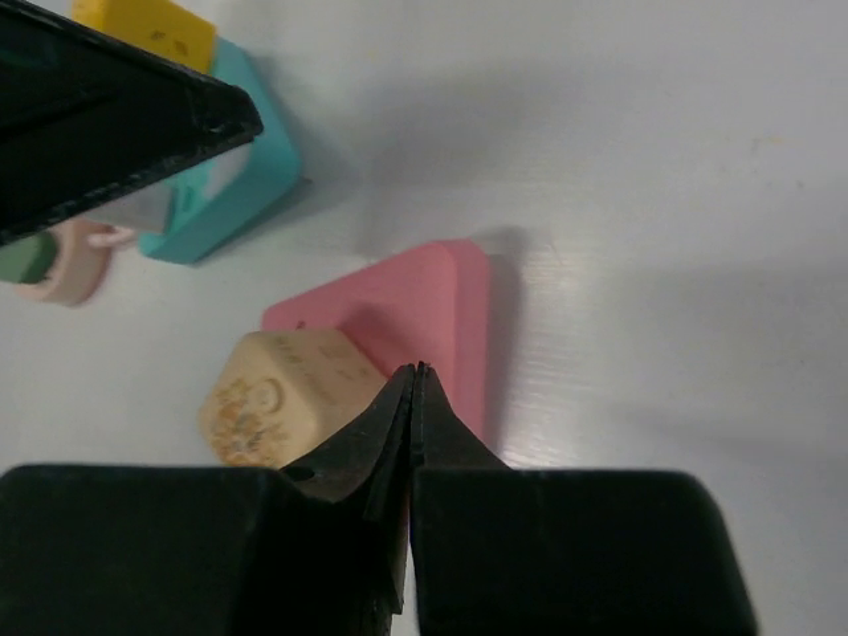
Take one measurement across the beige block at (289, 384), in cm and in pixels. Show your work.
True size ~ 7.2 cm
Opposite edges: (211, 443), (349, 340)
Size in the image = sqrt((349 - 211)**2 + (443 - 340)**2) = 172 px
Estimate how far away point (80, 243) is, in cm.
38.1
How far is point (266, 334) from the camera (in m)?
0.210
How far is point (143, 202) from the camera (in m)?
0.304
